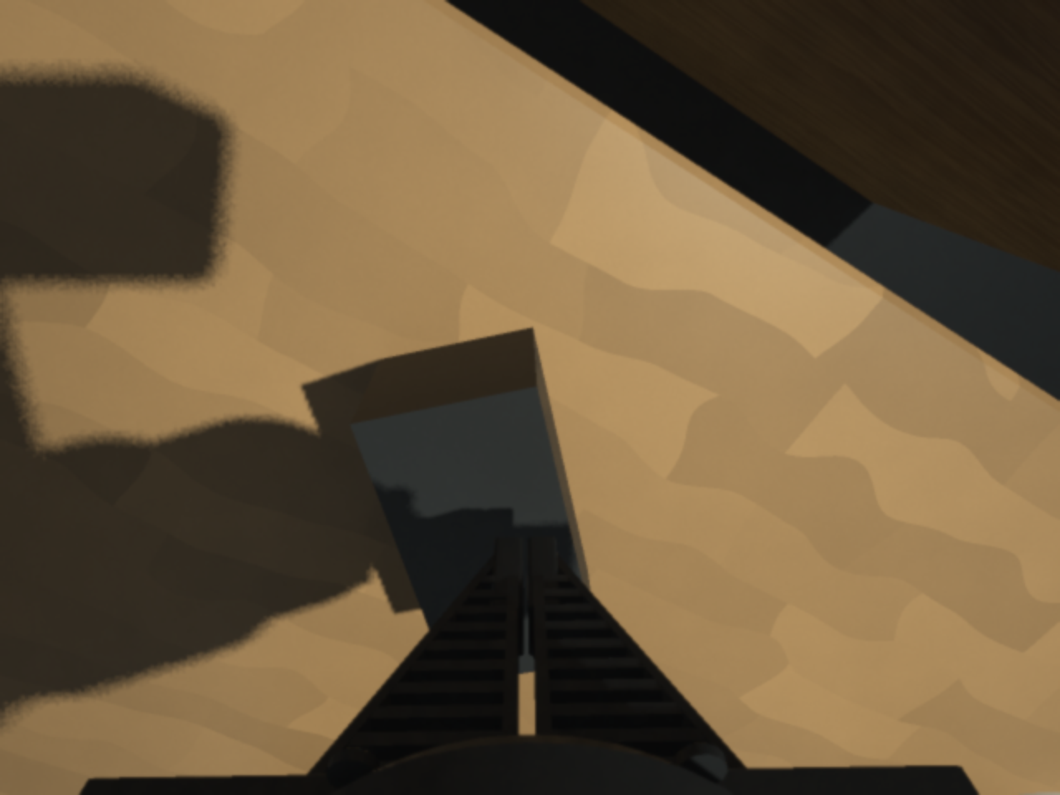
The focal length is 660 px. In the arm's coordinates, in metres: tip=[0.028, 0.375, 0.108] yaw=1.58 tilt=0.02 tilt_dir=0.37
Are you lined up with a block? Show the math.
Block: at (466, 462)
Spot straight below the gripper: (524, 518)
Offset right in the picture ≈ -0.011 m
Offset up in the picture ≈ 0.013 m
Picture right, in the arm's axes = (cos(yaw), sin(yaw)) = (cos(1.58), sin(1.58)) = (-0.009, 1.000)
Picture up, in the arm's axes = (-sin(yaw), cos(yaw)) = (-1.000, -0.009)
Move = offset right × picture right + offset up × picture up = -0.011 × (-0.009, 1.000) + 0.013 × (-1.000, -0.009) = (-0.013, -0.011) m
Target = tip + move = (0.028, 0.375) + (-0.013, -0.011) = (0.015, 0.364) m
Length of the move = √((-0.013)² + (-0.011)²) = 0.017 m
Lined up (within 0.02 m)? 0.017 < 0.02, so yes
